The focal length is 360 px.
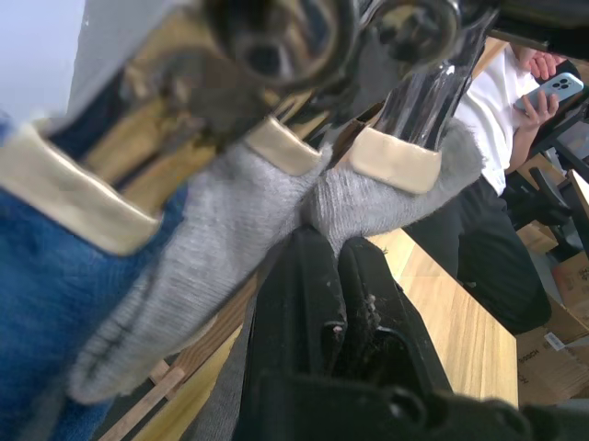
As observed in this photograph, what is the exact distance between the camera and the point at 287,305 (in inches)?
2.58

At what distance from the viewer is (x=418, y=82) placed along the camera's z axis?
0.085 meters

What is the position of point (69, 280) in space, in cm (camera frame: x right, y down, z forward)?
(-3.9, 1.0, 6.3)

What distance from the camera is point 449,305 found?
0.400 metres

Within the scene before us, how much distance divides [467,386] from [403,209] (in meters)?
0.304

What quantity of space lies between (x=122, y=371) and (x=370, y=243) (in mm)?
63

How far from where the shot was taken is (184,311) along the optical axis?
0.077 meters

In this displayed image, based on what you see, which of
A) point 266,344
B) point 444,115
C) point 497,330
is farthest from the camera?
point 497,330

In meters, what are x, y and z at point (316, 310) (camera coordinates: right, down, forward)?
(0.004, 0.015, 0.062)

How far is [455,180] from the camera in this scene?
100 millimetres

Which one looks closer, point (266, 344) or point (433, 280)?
point (266, 344)

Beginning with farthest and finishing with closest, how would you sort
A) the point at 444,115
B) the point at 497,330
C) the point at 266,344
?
the point at 497,330 > the point at 444,115 > the point at 266,344

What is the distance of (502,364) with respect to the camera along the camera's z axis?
14.45 inches

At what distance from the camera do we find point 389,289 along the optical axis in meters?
0.071

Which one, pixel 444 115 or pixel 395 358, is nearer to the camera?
pixel 395 358

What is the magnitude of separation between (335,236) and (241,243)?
22mm

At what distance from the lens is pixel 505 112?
0.931 meters

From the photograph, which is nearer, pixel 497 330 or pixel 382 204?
pixel 382 204

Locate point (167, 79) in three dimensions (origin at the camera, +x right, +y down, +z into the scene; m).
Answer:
(-0.022, -0.025, 0.062)

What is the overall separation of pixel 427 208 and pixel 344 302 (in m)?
0.040

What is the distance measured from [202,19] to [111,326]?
0.202 ft

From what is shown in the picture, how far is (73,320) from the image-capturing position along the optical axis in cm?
6.7

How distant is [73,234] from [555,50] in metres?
0.119
